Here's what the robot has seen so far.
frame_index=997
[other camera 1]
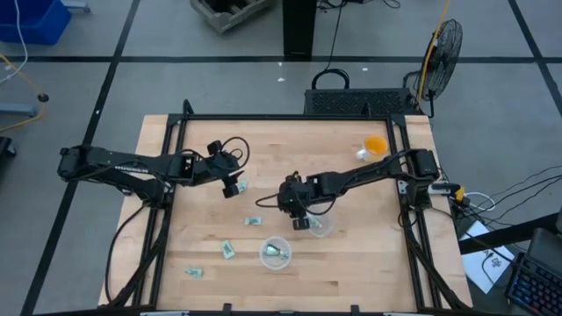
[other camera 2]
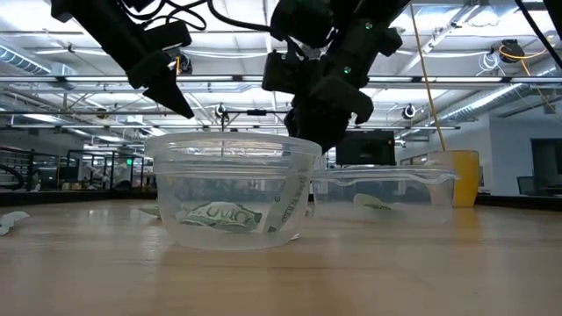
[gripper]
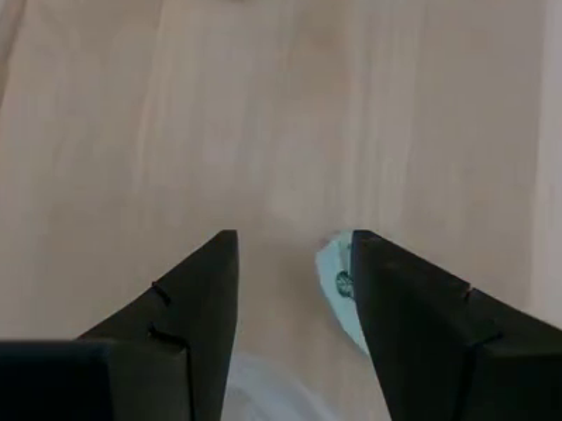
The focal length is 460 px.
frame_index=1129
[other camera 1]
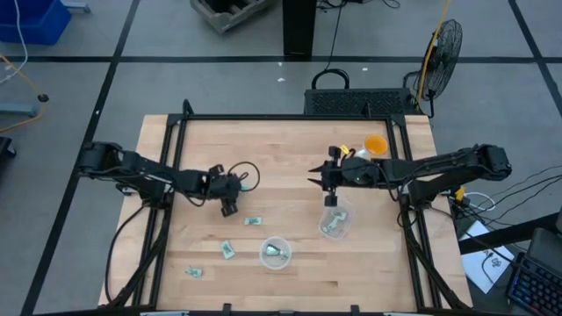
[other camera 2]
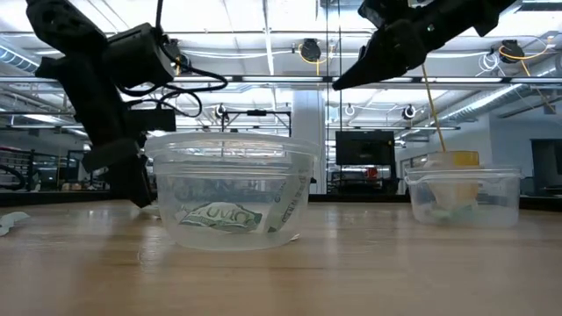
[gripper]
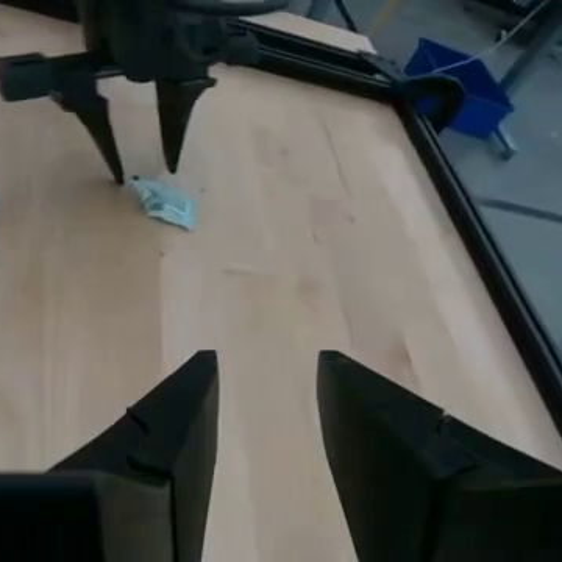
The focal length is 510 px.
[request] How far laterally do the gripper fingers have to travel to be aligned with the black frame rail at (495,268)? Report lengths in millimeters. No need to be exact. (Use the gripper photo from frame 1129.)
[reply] 239 right
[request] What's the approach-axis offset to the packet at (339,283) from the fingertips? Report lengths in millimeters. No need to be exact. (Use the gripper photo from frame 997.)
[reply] 32
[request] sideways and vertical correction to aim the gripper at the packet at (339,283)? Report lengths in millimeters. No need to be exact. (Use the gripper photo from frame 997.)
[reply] 19 right; 32 down
